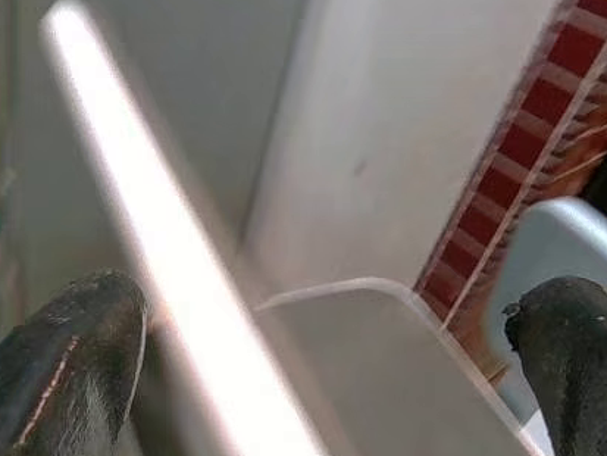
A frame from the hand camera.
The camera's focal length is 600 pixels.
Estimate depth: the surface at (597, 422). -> The camera sees the surface at (597, 422) at a depth of 3.0 inches.
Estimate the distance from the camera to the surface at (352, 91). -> The image puts the surface at (352, 91) at a depth of 32.2 inches.
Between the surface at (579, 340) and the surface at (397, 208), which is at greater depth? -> Of the surface at (579, 340) and the surface at (397, 208), the more distant from the viewpoint is the surface at (397, 208).
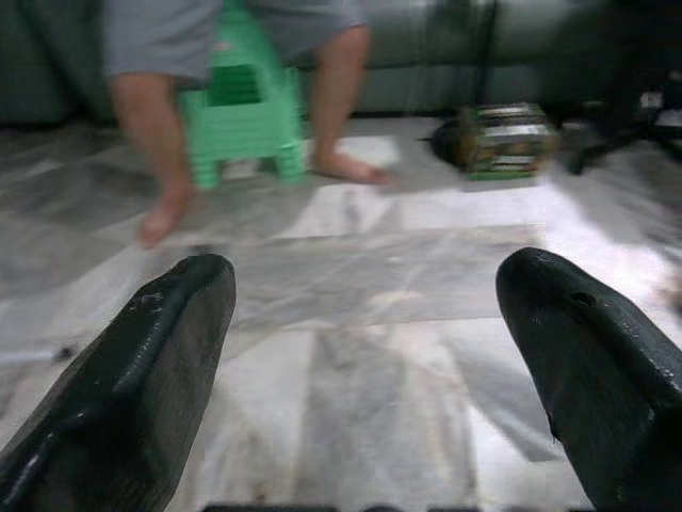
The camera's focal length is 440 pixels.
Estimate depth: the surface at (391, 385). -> The camera sees the surface at (391, 385) at a depth of 32.7 inches.
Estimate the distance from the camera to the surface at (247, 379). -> The image puts the surface at (247, 379) at a depth of 33.5 inches.
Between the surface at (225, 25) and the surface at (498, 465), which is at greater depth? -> Of the surface at (225, 25) and the surface at (498, 465), the more distant from the viewpoint is the surface at (225, 25).
